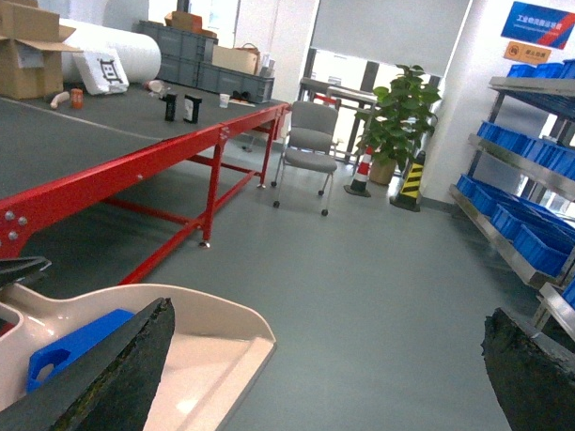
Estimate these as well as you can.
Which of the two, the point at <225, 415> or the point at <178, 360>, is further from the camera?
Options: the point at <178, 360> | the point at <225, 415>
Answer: the point at <178, 360>
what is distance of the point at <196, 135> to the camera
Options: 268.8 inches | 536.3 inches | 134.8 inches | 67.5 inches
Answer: 67.5 inches
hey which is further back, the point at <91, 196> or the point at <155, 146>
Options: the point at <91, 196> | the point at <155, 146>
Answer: the point at <155, 146>
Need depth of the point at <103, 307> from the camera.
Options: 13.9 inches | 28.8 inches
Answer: 13.9 inches
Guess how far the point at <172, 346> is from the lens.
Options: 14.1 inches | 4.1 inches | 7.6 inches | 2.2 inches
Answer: 14.1 inches
